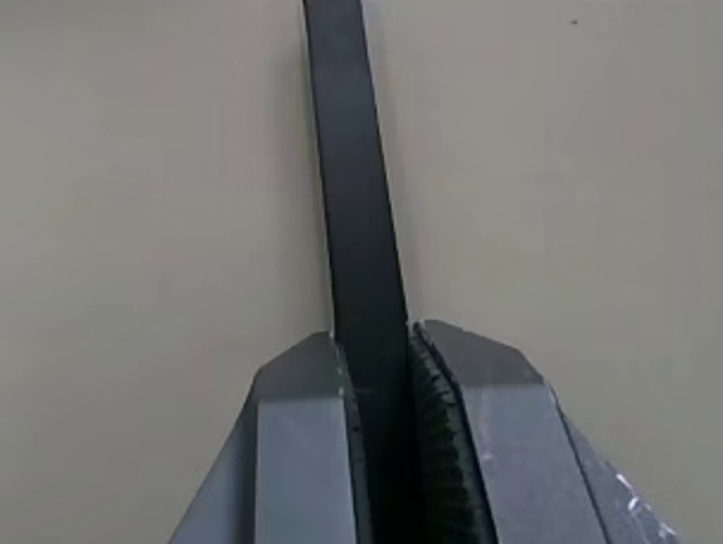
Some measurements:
Query: Report the depth difference of the spot at pixel (454, 29) with respect to the spot at pixel (306, 246). Measure in cm.
Result: 2.1 cm
Query: Could you estimate how far the spot at pixel (103, 356) is from the camera?
A. 5.5 cm
B. 1.6 cm
C. 3.0 cm
D. 10.1 cm
Result: D. 10.1 cm
Query: How far is it from the spot at pixel (242, 246) over to the spot at pixel (306, 246)? Measure in cm.
Result: 0.8 cm
Query: In this picture, how far from the camera is the spot at pixel (261, 433)?
A. 7.5 cm
B. 25.0 cm
C. 13.7 cm
Result: A. 7.5 cm
Query: Find the real distance, not the image one, between the spot at pixel (103, 356) and the spot at pixel (36, 227). Measure in cm.
Result: 2.0 cm
Query: From the camera, how far is the spot at pixel (242, 246)?
A. 20.7 cm
B. 38.8 cm
C. 5.9 cm
D. 11.1 cm
Result: D. 11.1 cm
Query: Estimate the camera's range to the spot at pixel (36, 227).
A. 21.9 cm
B. 10.9 cm
Result: B. 10.9 cm
